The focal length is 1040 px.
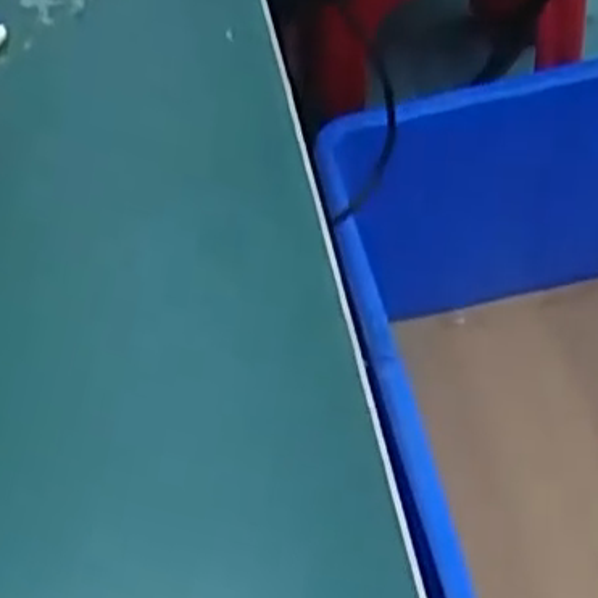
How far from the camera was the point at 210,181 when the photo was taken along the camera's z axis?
37.0cm

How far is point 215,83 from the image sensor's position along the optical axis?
39.2 cm

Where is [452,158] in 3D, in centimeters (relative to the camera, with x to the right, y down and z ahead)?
(14.1, -13.0, 95.9)

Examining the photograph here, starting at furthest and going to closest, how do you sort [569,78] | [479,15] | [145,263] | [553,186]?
[479,15], [553,186], [569,78], [145,263]

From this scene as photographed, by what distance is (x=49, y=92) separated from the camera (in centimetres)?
39.1

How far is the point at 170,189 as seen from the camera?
372mm

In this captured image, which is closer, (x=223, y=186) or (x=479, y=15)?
(x=223, y=186)

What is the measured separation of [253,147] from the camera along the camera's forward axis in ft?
1.222

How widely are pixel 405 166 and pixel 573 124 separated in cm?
15.8

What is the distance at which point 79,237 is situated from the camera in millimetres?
361

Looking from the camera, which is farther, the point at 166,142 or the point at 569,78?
the point at 569,78

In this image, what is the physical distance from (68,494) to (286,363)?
0.077 m

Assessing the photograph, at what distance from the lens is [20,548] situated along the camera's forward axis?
298 millimetres

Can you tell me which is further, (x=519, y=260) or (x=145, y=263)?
(x=519, y=260)

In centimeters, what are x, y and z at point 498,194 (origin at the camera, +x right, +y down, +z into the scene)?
(19.5, -10.4, 101.9)

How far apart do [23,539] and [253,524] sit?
0.067m

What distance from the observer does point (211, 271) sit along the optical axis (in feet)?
1.145

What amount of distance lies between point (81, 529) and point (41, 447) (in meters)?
0.031

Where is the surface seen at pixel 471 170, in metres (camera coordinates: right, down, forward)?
(0.163, -0.123, 0.981)

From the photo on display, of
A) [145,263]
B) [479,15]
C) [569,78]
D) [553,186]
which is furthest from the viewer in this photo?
[479,15]

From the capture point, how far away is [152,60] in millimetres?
402

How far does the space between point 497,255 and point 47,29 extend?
754 millimetres

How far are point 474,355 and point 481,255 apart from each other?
0.361ft
